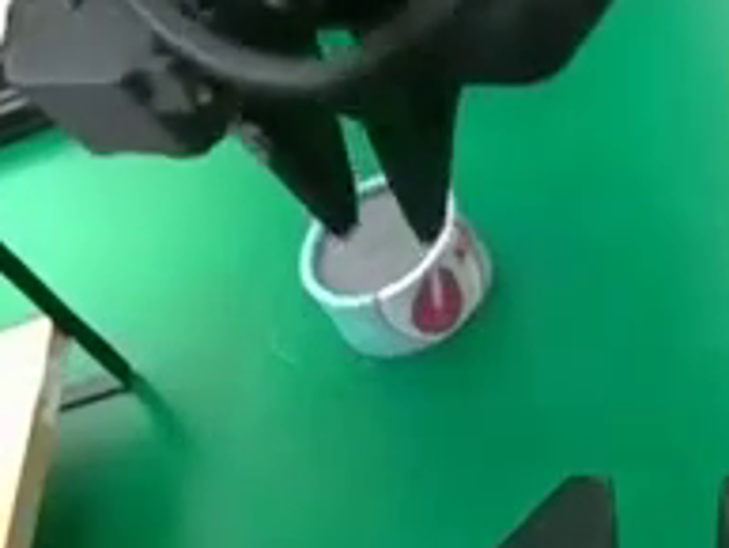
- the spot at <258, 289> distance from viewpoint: 513 millimeters
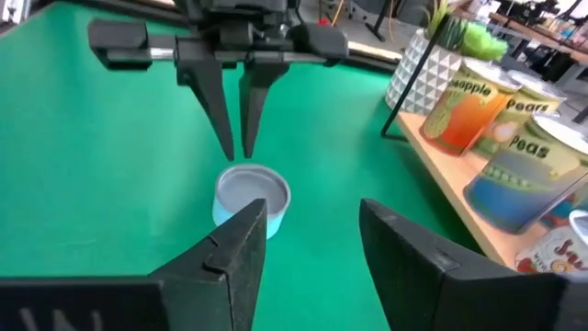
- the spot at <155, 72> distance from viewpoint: 409 millimeters
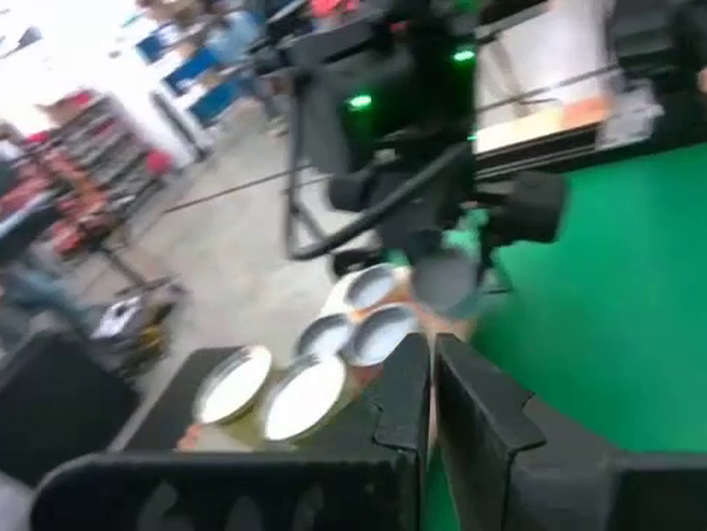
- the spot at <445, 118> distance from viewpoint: 300 millimeters
